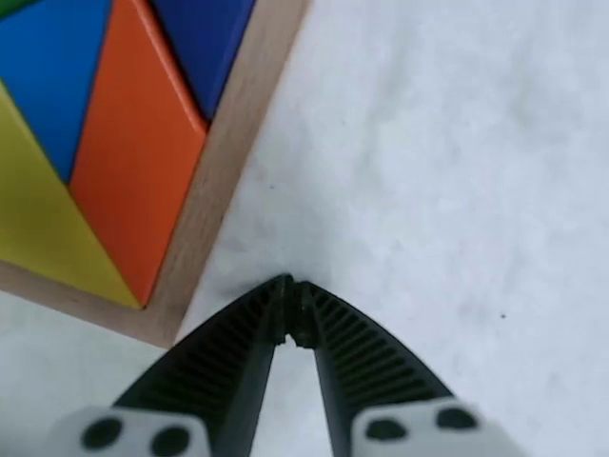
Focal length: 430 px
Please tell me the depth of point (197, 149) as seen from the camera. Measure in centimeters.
9 centimeters from the camera.

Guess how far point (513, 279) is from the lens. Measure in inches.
It's about 4 inches away.

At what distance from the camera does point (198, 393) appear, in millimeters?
I'd say 80 millimeters.

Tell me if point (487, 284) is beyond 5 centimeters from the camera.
yes

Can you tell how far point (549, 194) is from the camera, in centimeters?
The camera is 10 centimeters from point (549, 194).

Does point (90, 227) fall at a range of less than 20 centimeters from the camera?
yes

